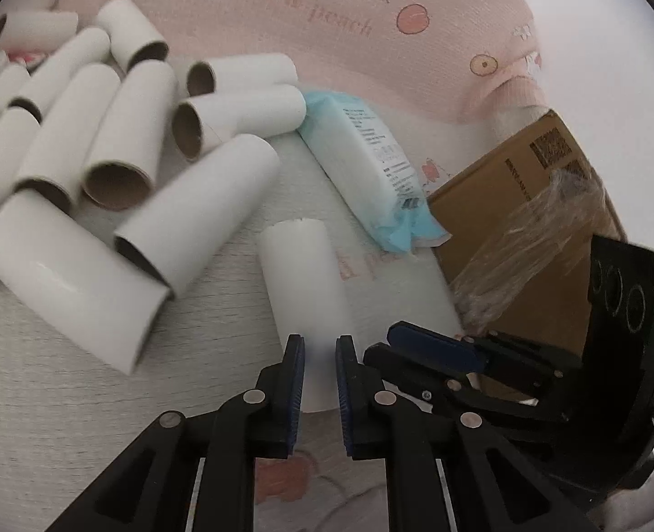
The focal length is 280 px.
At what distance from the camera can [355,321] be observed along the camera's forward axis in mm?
203

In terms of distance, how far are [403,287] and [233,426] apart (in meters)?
0.205

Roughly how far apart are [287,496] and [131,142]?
22.1 cm

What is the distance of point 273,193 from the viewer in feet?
0.677

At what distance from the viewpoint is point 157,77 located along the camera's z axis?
0.427 feet

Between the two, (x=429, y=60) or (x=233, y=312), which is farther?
(x=429, y=60)

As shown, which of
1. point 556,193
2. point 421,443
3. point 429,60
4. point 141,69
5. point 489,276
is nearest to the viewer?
point 421,443

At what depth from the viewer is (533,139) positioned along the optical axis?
0.608ft

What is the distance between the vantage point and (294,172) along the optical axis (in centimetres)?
22.5

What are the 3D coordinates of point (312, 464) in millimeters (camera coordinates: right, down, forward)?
(-9, 125, 145)

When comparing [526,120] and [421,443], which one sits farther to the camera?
[526,120]

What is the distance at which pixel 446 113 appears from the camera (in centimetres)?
47.6

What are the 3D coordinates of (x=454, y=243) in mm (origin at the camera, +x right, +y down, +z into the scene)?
(131, -24, 267)

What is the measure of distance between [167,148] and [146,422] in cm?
17.6

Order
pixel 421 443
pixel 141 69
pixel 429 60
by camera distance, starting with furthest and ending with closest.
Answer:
pixel 429 60 > pixel 141 69 > pixel 421 443

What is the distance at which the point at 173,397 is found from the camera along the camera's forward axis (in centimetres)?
12.0

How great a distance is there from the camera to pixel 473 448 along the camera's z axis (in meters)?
0.051

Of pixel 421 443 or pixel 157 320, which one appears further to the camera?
pixel 157 320

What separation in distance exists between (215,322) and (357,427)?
112 mm

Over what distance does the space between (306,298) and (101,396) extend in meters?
0.122

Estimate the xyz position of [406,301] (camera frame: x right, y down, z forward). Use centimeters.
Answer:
(7.0, 3.1, 24.0)

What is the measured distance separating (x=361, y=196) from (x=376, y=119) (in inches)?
3.57

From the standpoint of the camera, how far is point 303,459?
0.143 meters
